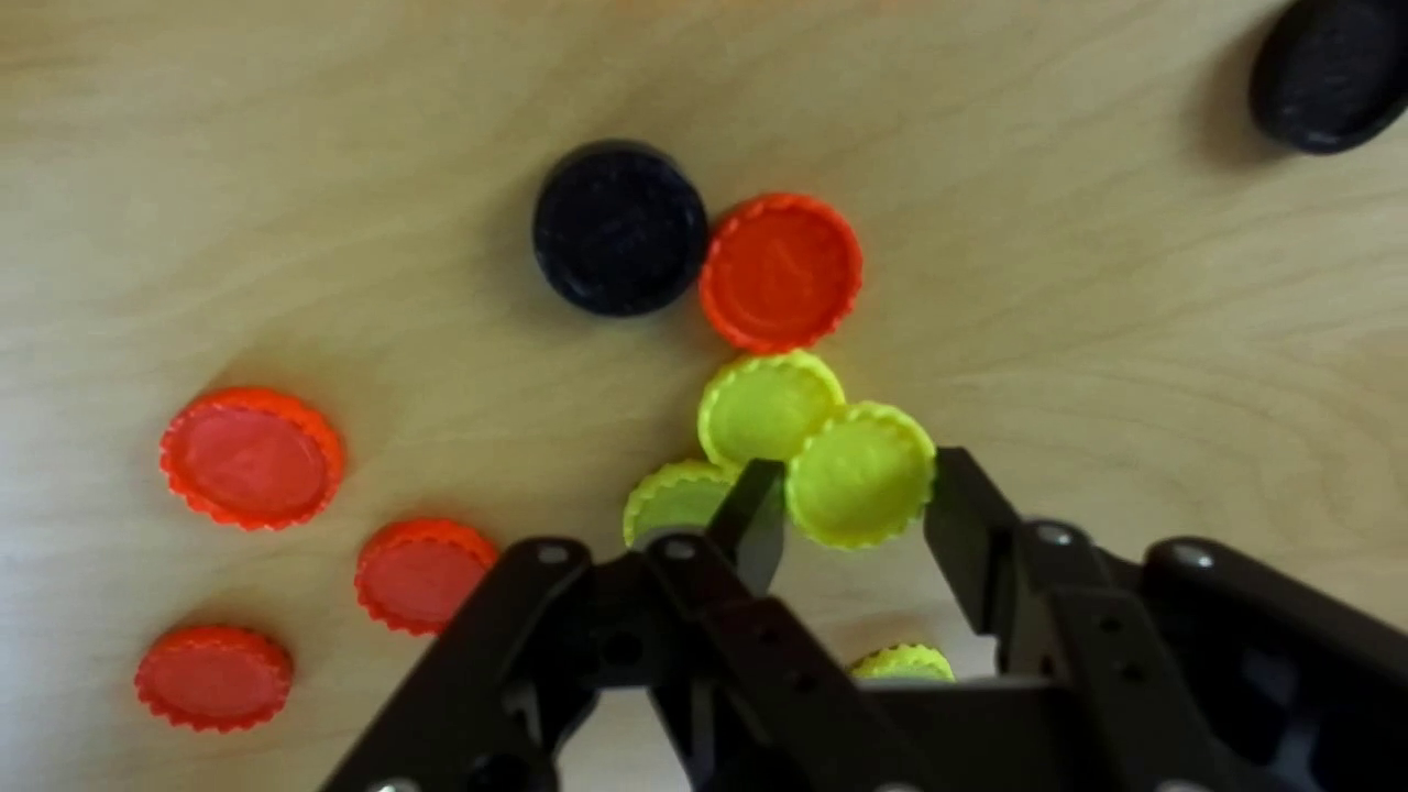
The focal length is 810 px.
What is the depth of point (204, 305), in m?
0.15
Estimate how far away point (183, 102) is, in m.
0.13
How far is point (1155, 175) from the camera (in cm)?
16.4
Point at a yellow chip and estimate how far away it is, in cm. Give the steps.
Position in the image: (862, 465)
Opposite edges: (815, 539), (907, 416)
Apparent span = sqrt((907 - 815)^2 + (539 - 416)^2) = 154 px
Real span ≈ 3.3 cm
Depth = focal length * real span / apparent span = 810 * 3.3 / 154 = 17.4 cm
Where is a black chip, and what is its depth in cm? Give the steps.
Position in the image: (618, 218)
Opposite edges: (532, 228), (707, 228)
Apparent span = 707 - 532 = 175 px
Real span ≈ 3.1 cm
Depth = focal length * real span / apparent span = 810 * 3.1 / 175 = 14.3 cm
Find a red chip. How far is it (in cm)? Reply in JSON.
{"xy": [427, 559], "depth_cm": 18.3}
